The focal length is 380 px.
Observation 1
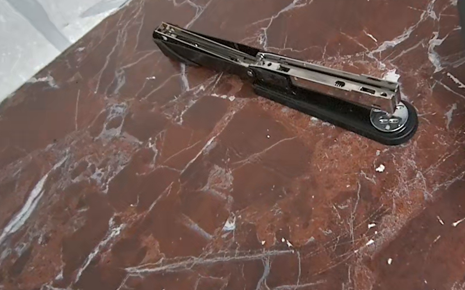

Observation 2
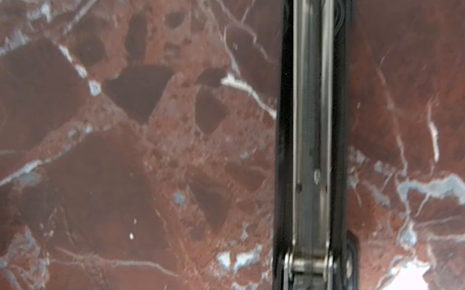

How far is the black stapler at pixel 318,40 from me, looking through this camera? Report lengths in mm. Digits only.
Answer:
117
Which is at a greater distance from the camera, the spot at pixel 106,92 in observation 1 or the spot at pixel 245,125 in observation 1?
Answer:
spot at pixel 106,92 in observation 1
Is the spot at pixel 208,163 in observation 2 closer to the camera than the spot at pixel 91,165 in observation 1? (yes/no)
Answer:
yes
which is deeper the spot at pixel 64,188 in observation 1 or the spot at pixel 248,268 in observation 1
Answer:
spot at pixel 64,188 in observation 1
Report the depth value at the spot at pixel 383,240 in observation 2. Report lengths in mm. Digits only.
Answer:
136
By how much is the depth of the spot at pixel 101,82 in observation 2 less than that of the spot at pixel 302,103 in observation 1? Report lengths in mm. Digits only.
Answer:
145
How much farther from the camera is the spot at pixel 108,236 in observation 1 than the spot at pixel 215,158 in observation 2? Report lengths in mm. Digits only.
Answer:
192
